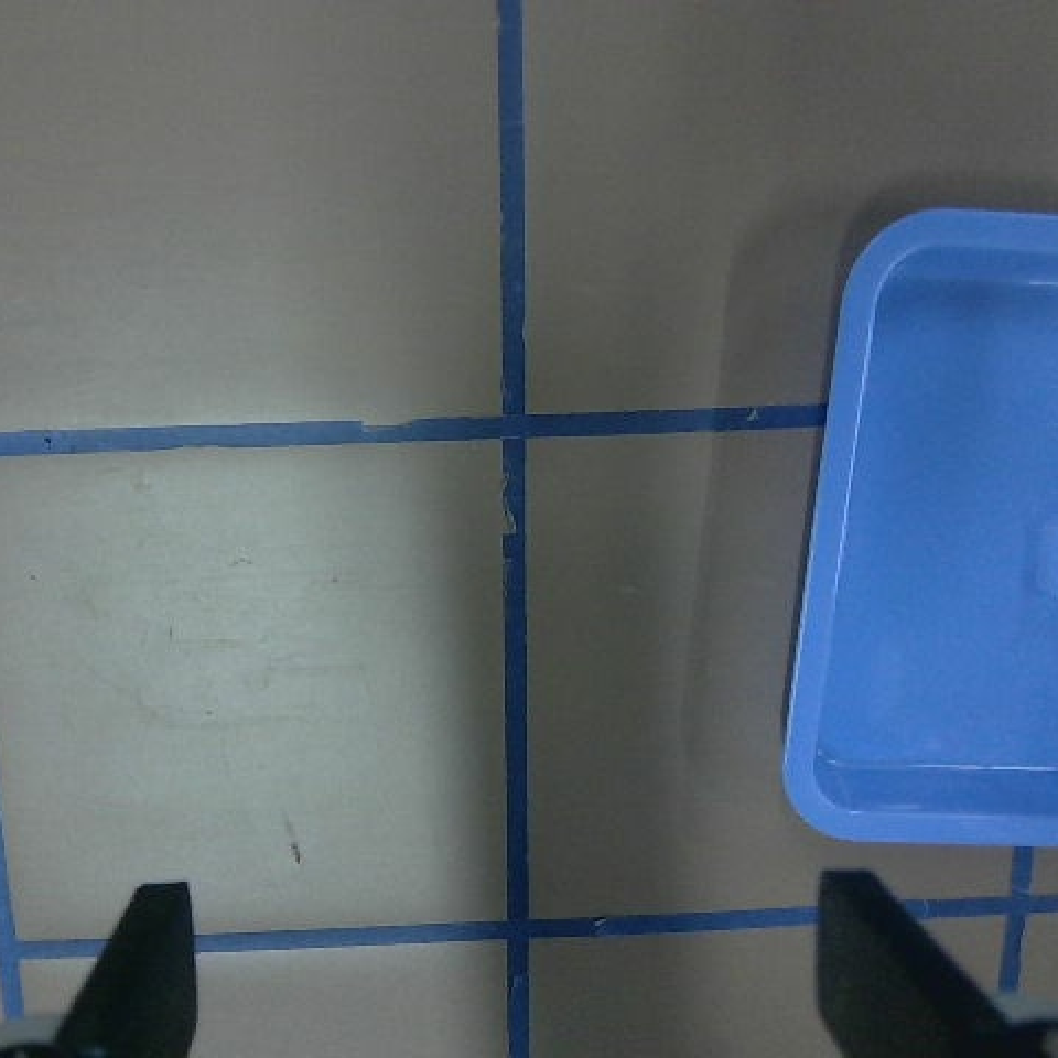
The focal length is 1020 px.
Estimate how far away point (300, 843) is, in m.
0.476
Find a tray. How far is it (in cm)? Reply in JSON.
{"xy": [876, 664], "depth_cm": 46.0}
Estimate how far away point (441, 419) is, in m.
0.436
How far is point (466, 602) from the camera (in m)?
0.453
